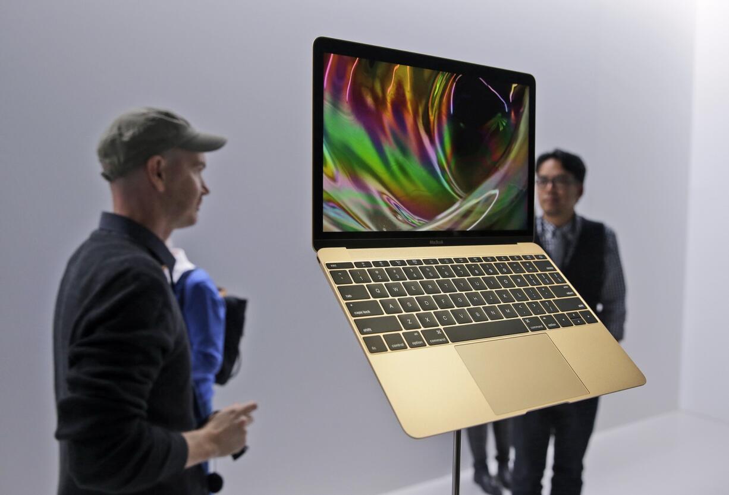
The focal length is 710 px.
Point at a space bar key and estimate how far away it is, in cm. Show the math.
Position in the image: (486, 330)
Endpoints: (445, 334), (525, 325)
Size in pixels = sqrt((525 - 445)**2 + (334 - 325)**2) = 81 px
True size ~ 7.4 cm
Distance from the camera = focal length * true size / size in pixels = 710 * 7.4 / 81 = 64.9 cm
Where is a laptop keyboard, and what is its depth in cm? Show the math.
Position in the image: (455, 298)
Endpoints: (342, 298), (578, 298)
Size in pixels = 578 - 342 = 236 px
True size ~ 22.6 cm
Distance from the camera = focal length * true size / size in pixels = 710 * 22.6 / 236 = 68.0 cm
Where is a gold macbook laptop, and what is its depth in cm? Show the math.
Position in the image: (447, 242)
Endpoints: (360, 44), (519, 411)
Size in pixels = sqrt((519 - 360)**2 + (411 - 44)**2) = 400 px
True size ~ 40.3 cm
Distance from the camera = focal length * true size / size in pixels = 710 * 40.3 / 400 = 71.5 cm
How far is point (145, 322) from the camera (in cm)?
79.2
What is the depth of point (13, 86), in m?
1.106
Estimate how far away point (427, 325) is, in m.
0.640
